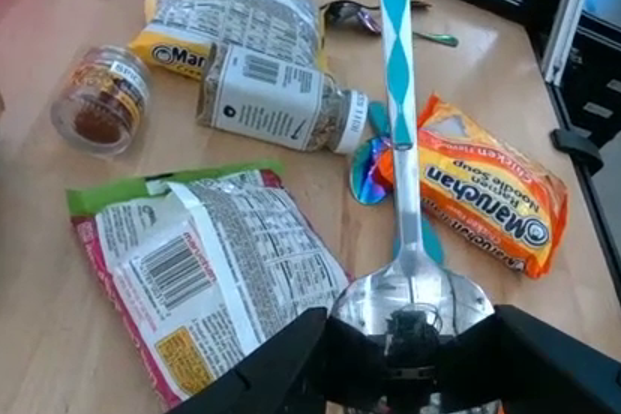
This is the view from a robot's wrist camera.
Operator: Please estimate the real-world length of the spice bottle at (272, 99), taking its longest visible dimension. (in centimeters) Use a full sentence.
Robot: The physical length of the spice bottle at (272, 99) comes to roughly 10.4 centimeters.
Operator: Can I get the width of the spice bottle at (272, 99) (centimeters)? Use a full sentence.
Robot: The spice bottle at (272, 99) has a width of 5.2 centimeters.
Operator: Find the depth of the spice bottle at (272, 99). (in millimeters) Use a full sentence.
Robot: The camera is separated from the spice bottle at (272, 99) by 304 millimeters.
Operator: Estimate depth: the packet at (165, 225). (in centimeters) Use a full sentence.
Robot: The z-distance from the camera to the packet at (165, 225) is 22.9 centimeters.
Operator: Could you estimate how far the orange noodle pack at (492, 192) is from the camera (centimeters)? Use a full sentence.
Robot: Measured from the camera, the orange noodle pack at (492, 192) is 33.5 centimeters away.
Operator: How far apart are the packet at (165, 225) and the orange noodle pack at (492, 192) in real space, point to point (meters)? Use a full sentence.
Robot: Taking depth into account, the packet at (165, 225) and the orange noodle pack at (492, 192) are 0.213 meters apart.
